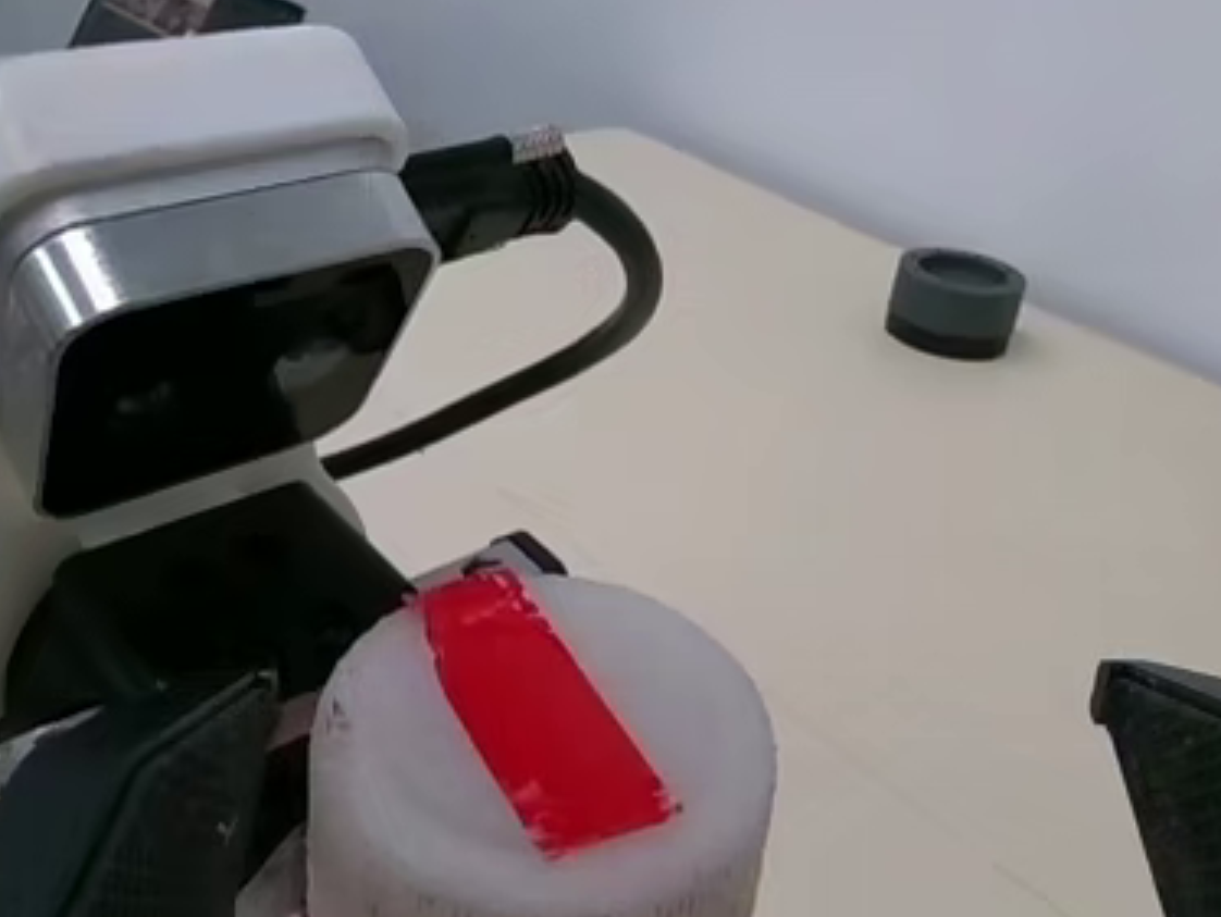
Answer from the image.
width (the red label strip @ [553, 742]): 1 cm
